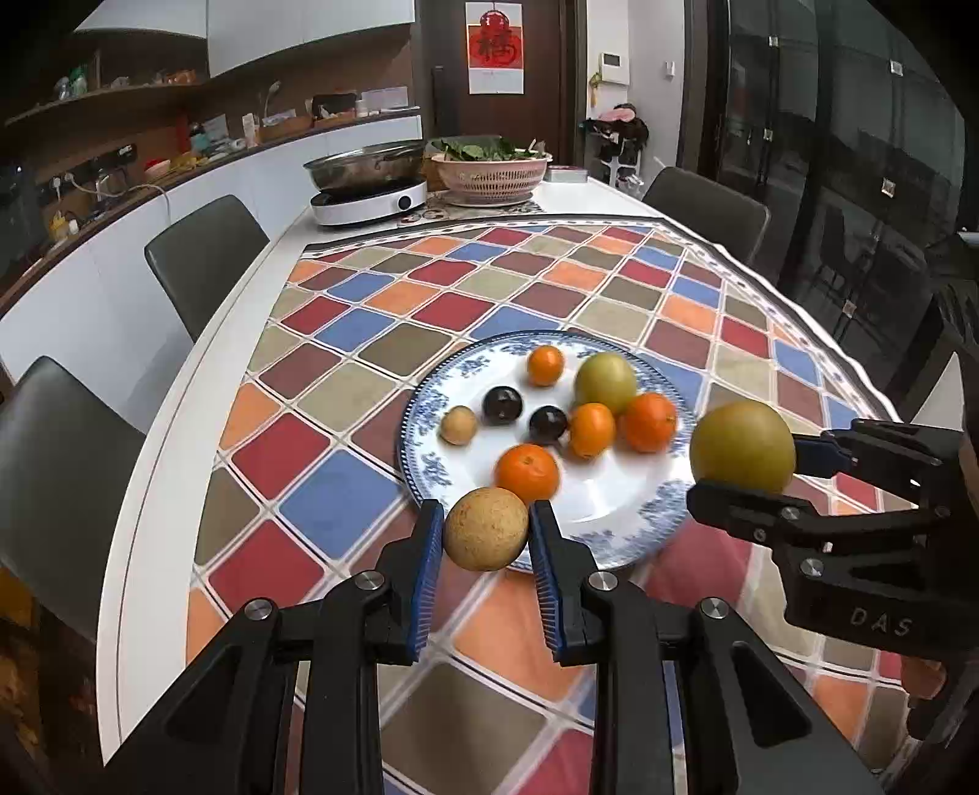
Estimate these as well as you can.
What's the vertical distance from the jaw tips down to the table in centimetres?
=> 8.7
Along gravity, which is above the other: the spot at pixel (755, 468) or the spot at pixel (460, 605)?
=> spot at pixel (755, 468)
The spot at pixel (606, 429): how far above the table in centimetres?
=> 2.7
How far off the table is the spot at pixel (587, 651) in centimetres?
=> 12.2
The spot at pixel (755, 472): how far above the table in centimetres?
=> 10.6
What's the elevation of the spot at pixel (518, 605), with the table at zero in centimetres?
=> 0.0
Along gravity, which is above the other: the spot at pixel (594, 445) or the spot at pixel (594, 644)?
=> spot at pixel (594, 644)
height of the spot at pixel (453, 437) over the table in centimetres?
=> 1.5
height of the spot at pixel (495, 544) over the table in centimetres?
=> 10.1
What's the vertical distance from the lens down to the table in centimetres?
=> 20.5
